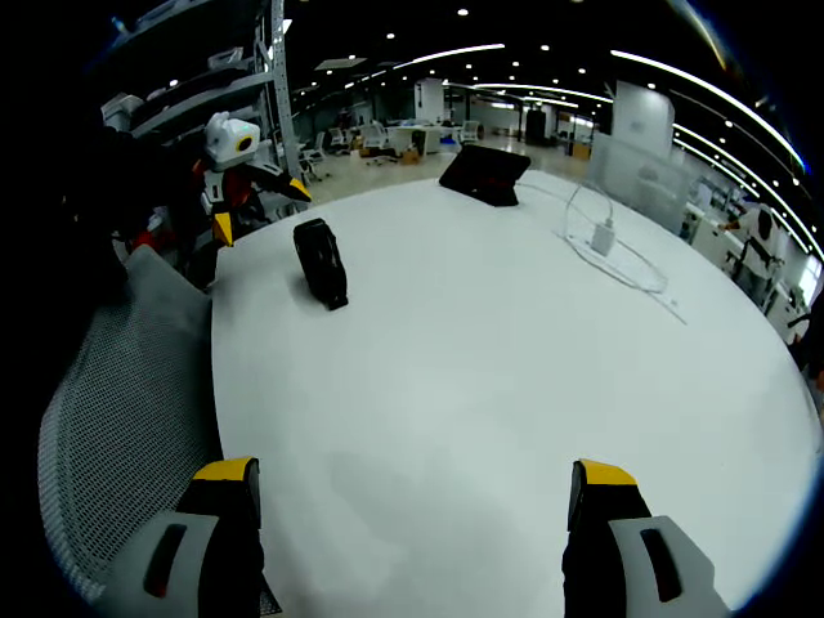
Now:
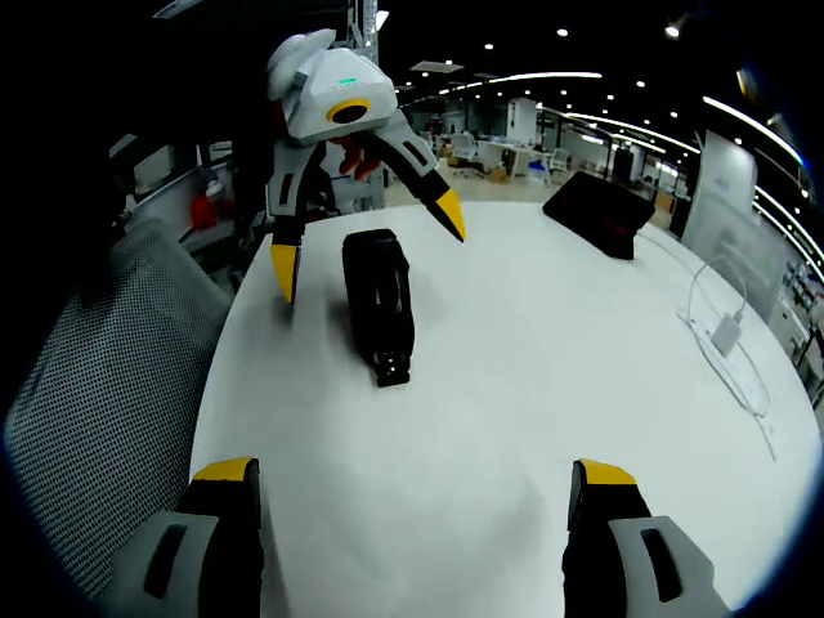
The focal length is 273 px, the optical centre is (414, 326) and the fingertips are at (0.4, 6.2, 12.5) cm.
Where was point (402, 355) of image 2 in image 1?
[344, 291]
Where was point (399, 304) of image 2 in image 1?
[334, 259]
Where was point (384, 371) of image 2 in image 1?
[334, 303]
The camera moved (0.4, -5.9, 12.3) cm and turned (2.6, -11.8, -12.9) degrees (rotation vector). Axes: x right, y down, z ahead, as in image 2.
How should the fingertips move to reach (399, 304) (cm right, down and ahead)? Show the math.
Match in image 1: (334, 259)
Lens distortion: too large to triangulate
Depth by eye ~ 18.8 cm
Right of the camera = (x - centre x) * depth / focal length = (399 - 414) * 18.8 / 273 = -1.0 cm
Down from the camera = (y - centre y) * depth / focal length = (304 - 326) * 18.8 / 273 = -1.5 cm
Offset = (right, down, depth) - fingertips = (-1.0, -1.5, 18.8) - (0.4, 6.2, 12.5) = (-1.4, -7.7, 6.3) cm
Would the fingertips close on that exact spot? no
